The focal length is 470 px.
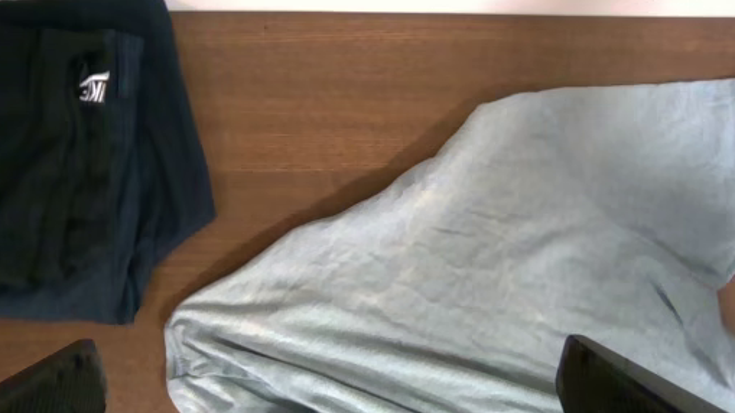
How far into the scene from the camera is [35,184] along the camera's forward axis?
0.31 meters

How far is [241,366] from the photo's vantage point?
1.169 ft

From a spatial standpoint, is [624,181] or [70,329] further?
[624,181]

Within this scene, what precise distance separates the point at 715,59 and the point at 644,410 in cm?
52.9

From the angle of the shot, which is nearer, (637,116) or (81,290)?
(81,290)

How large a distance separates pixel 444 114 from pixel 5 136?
0.34m

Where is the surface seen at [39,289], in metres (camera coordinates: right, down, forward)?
(-0.227, 0.057, 0.307)

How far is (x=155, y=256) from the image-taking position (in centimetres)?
35.0

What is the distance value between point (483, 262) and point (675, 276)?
0.566 ft

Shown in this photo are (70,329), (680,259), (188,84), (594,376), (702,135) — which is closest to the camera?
(594,376)

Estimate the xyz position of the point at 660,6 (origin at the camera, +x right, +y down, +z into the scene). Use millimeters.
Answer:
(278, -191, 459)

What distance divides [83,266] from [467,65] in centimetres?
35.9

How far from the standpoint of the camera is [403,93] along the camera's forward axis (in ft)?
1.39

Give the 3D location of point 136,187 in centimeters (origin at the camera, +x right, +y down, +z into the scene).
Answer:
(-17.6, -1.5, 34.4)

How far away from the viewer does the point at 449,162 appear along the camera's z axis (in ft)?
1.36

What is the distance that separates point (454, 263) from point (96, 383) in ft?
1.09

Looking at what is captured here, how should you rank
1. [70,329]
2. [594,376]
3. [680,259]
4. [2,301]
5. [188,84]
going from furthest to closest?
[680,259]
[188,84]
[70,329]
[2,301]
[594,376]

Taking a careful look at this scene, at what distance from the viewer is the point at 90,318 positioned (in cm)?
32.7

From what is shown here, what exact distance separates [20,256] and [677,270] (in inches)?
20.53

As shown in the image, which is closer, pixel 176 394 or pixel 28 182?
pixel 28 182

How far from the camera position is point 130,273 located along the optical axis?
337 mm

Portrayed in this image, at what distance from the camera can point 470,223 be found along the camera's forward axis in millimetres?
406

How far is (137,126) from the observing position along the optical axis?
354 millimetres
